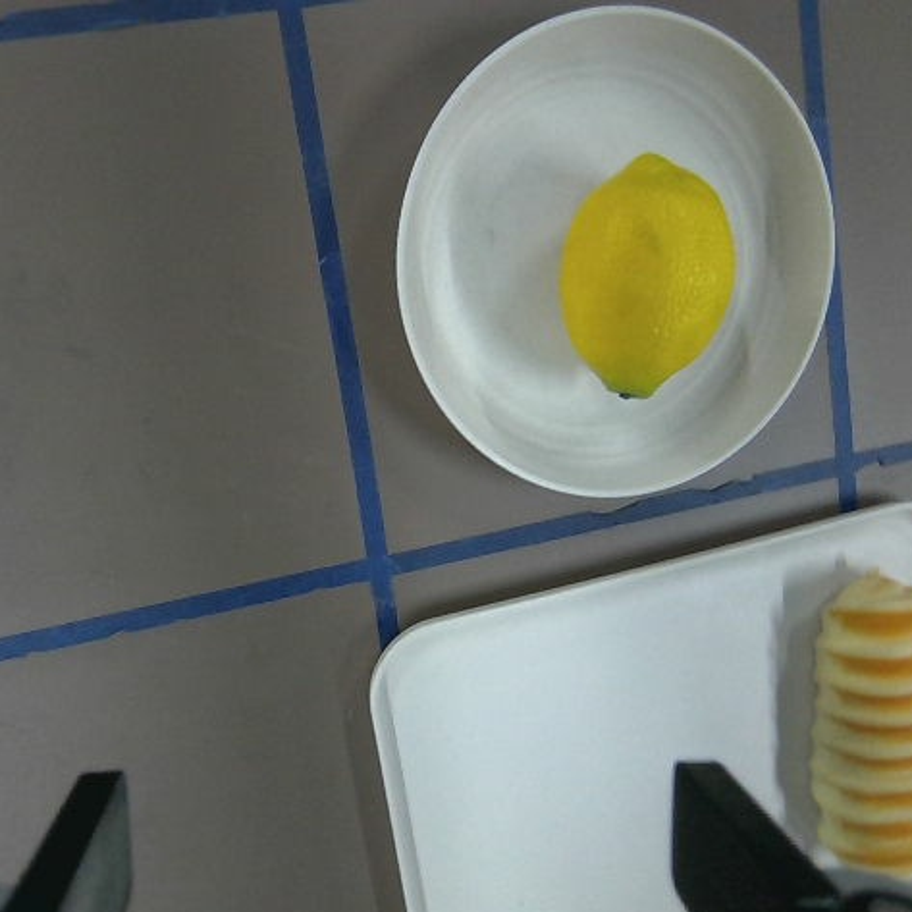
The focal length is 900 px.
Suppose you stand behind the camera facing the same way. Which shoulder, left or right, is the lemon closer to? right
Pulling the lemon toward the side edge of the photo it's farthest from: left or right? left
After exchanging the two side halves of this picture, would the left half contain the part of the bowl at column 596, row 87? yes
